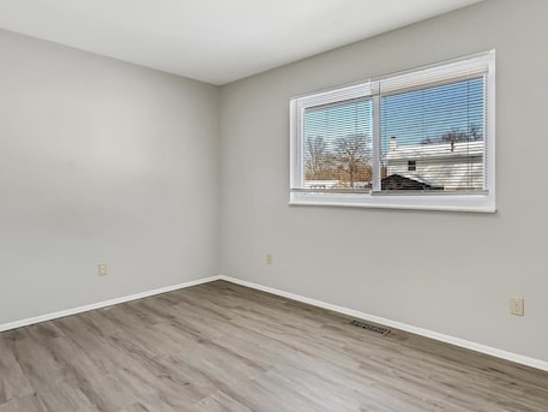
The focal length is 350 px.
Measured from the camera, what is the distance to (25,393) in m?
1.97

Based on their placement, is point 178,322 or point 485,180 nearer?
point 485,180

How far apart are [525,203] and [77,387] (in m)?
2.97

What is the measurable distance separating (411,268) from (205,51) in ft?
8.65

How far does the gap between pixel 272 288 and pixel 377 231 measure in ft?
4.65

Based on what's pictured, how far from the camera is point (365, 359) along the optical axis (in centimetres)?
237

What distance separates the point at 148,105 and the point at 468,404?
3.65 meters

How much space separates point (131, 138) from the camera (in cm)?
355

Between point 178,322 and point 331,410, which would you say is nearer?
point 331,410

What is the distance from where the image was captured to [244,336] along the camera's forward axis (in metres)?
2.74

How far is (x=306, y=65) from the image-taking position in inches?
135

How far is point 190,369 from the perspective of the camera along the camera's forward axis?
224 centimetres

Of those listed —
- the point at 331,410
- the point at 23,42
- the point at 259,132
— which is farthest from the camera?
the point at 259,132

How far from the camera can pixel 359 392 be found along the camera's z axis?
2.00 meters

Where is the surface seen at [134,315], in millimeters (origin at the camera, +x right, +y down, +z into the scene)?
(-1267, 986, 3181)

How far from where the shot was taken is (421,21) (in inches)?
104

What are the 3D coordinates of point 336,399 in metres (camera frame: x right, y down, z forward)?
(0.34, 1.04, 1.94)

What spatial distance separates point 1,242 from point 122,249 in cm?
101

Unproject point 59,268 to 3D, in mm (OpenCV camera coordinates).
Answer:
(-1938, 557, 3125)

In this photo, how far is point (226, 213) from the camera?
14.3ft

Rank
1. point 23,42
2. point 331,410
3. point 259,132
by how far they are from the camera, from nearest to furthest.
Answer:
1. point 331,410
2. point 23,42
3. point 259,132

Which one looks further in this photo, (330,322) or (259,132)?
(259,132)

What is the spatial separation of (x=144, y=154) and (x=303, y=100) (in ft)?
5.85
